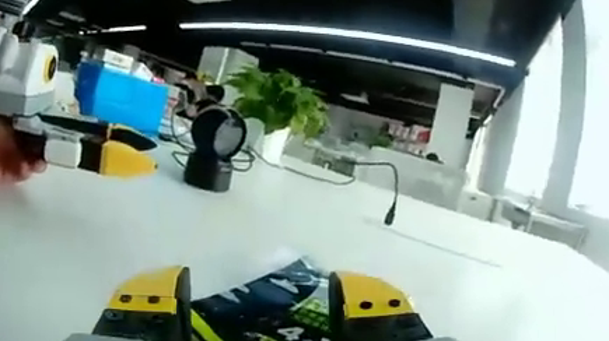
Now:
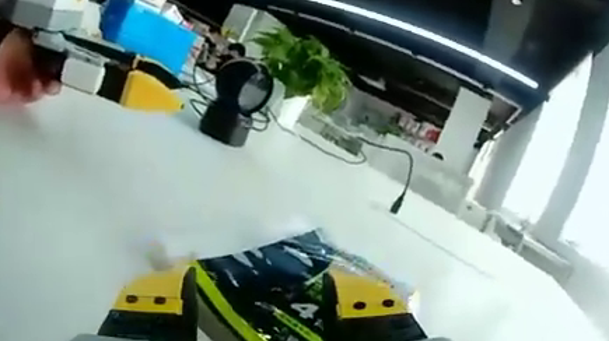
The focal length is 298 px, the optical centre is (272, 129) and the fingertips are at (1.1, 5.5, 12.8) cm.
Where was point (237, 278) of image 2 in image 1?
[225, 314]
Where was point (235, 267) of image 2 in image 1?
[223, 305]
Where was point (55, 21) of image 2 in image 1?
[29, 106]
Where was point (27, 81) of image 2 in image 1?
[14, 162]
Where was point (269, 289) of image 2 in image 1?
[256, 320]
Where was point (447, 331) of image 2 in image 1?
[454, 330]
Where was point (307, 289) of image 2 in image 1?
[293, 315]
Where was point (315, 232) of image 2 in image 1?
[301, 260]
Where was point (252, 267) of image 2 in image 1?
[239, 302]
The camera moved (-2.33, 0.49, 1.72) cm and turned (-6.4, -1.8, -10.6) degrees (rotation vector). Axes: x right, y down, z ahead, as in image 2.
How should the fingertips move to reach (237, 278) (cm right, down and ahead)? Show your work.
Match in image 1: (225, 314)
Lens distortion: too large to triangulate
Estimated depth ≈ 14.8 cm
Right of the camera ≈ -1.9 cm
Down from the camera ≈ 8.2 cm
From the fingertips = (right, down, depth) − fingertips = (-1.9, 8.2, 14.8) − (1.1, 5.5, 12.8) = (-3.0, 2.7, 2.0) cm
Between the fingers? no
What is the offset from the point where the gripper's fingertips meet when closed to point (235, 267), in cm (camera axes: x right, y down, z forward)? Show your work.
Match in image 1: (223, 305)
Lens distortion: too large to triangulate
Estimated depth ≈ 15.9 cm
Right of the camera ≈ -2.1 cm
Down from the camera ≈ 8.0 cm
From the fingertips = (right, down, depth) − fingertips = (-2.1, 8.0, 15.9) − (1.1, 5.5, 12.8) = (-3.2, 2.5, 3.1) cm
Between the fingers? no
